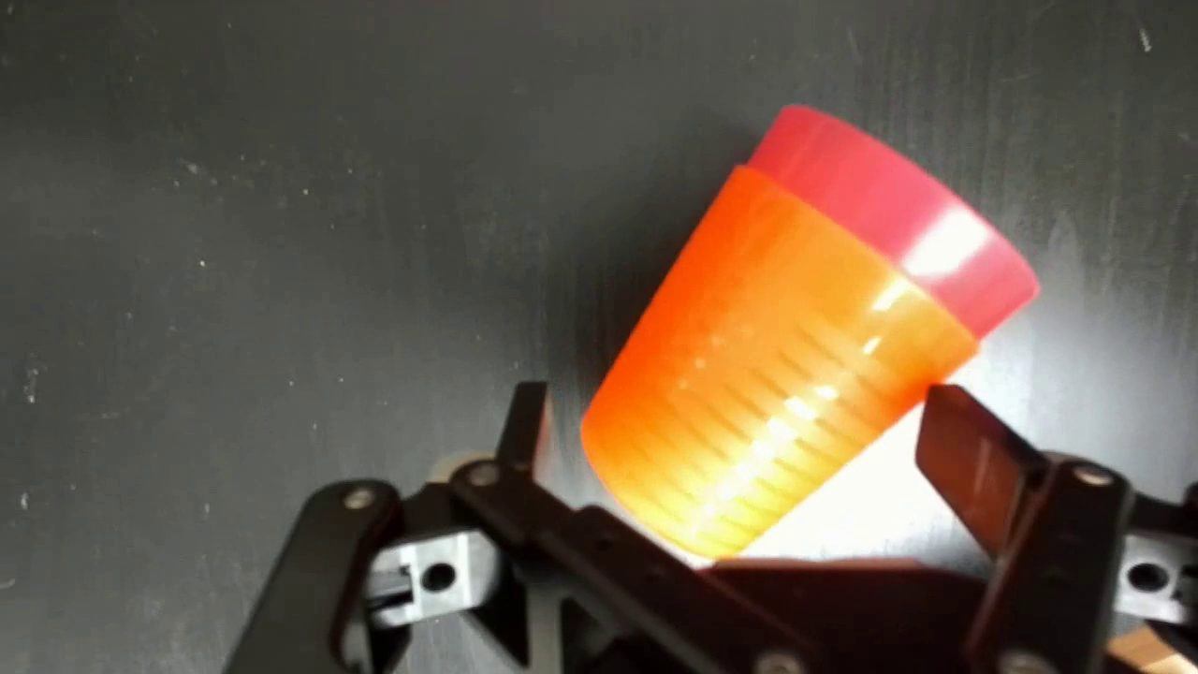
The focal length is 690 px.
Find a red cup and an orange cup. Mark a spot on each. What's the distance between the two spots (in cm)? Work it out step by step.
Red cup: pixel (893, 210), depth ≈ 13.4 cm
Orange cup: pixel (767, 373), depth ≈ 14.4 cm
Gap in the image plane ≈ 3.9 cm
Depth gap = 14.4 − 13.4 = 1.0 cm
Straight-line distance = √(gap in the image plane² + depth gap²) = √(3.9² + 1.0²) = 4.0 cm
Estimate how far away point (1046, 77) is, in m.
0.208
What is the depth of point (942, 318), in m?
0.140
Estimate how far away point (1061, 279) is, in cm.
21.4
